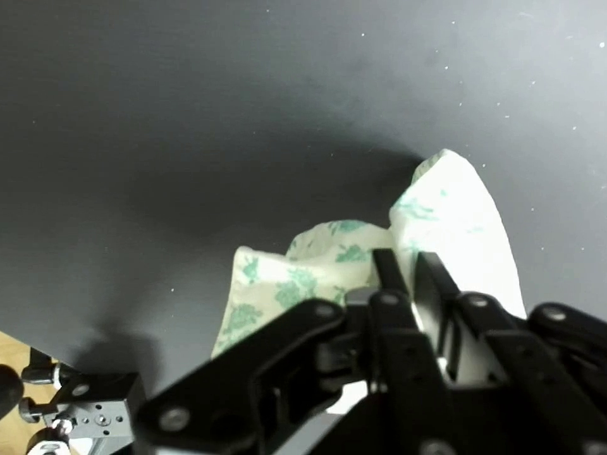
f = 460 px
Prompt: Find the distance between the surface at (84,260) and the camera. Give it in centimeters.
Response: 41.0 centimeters

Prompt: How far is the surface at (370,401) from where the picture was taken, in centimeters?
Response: 9.1 centimeters

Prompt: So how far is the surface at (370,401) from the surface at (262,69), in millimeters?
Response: 297 millimeters

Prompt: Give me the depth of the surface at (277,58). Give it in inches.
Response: 13.4 inches

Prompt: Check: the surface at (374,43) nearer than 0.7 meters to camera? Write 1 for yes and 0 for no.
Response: 1

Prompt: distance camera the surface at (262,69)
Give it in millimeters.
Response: 344 millimeters

